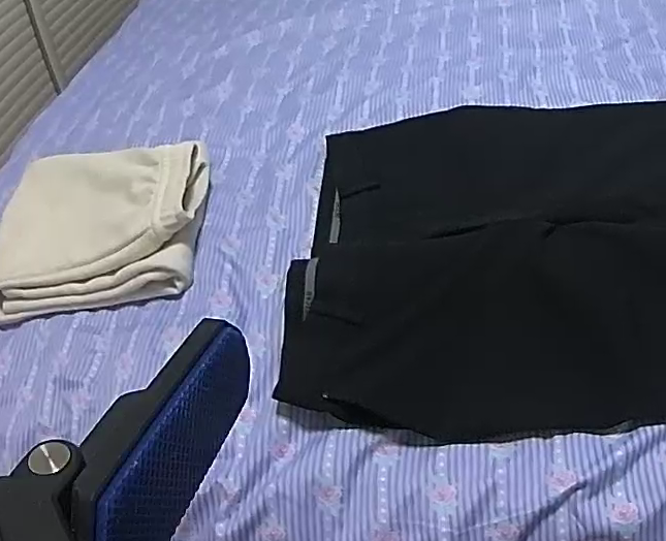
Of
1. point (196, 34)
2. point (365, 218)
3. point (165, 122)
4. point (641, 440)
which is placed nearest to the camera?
point (641, 440)

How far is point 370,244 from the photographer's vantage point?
2.183 feet

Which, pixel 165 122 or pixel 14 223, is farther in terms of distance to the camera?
pixel 165 122

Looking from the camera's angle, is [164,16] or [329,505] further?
[164,16]

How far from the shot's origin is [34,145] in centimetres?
101.6

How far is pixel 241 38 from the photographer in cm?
109.8

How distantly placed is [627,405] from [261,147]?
57.6 cm

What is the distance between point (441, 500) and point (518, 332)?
0.163m

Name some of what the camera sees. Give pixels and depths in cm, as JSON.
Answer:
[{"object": "purple striped bed", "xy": [416, 2], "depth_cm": 108.4}, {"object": "folded cream garment", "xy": [106, 229], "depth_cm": 74.0}]

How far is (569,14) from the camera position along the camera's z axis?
3.127 feet

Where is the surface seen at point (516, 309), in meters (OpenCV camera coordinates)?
(0.162, 0.037, 0.553)

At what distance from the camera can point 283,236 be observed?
0.727m

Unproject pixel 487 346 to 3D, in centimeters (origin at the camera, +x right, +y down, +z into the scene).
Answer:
(13.1, 6.8, 54.1)

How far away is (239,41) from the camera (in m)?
1.095

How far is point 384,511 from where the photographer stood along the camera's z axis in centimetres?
50.4

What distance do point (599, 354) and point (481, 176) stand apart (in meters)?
0.271

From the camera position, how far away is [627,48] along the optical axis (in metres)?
0.855

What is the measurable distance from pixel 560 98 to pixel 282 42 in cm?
51.1
